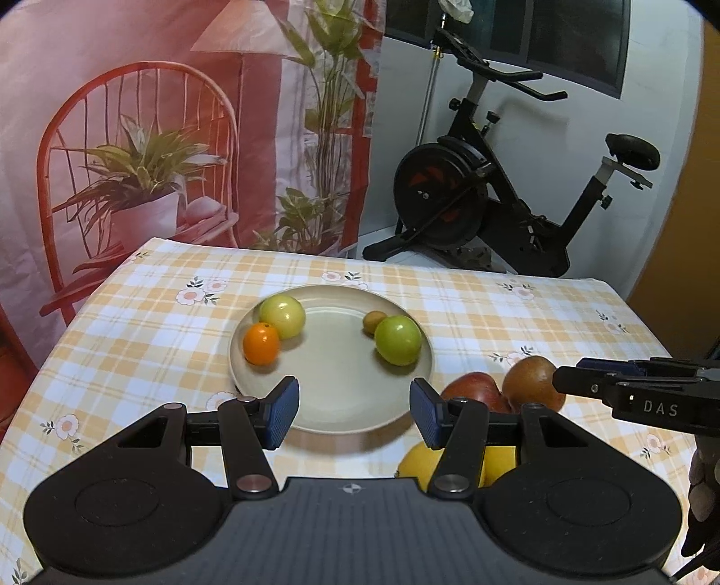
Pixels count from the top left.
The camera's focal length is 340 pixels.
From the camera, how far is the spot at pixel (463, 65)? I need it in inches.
35.0 inches.

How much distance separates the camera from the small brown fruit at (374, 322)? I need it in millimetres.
356 millimetres.

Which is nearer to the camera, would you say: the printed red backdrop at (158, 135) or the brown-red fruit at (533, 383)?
The brown-red fruit.

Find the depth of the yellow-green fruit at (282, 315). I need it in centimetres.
32.5 centimetres.

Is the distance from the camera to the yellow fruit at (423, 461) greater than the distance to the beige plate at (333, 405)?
No.

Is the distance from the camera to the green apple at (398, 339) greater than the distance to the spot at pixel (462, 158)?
No.

